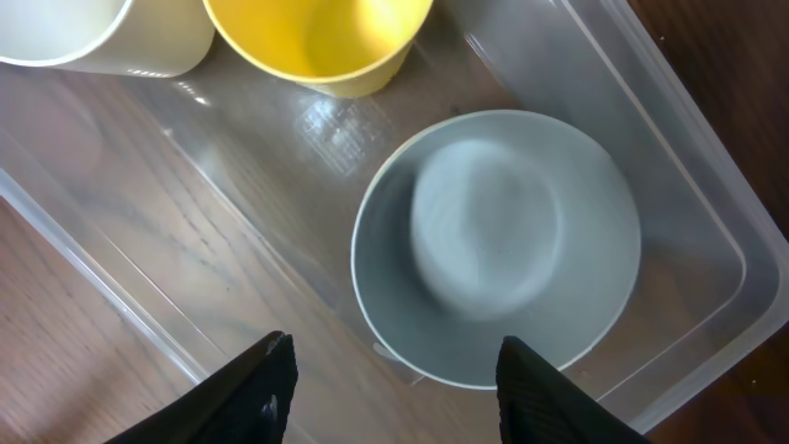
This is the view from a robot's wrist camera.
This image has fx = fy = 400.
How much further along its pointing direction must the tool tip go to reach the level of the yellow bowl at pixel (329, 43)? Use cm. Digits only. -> 15.9
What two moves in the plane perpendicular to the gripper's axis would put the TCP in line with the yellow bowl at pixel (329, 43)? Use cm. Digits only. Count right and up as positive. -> (-3.3, 6.8)
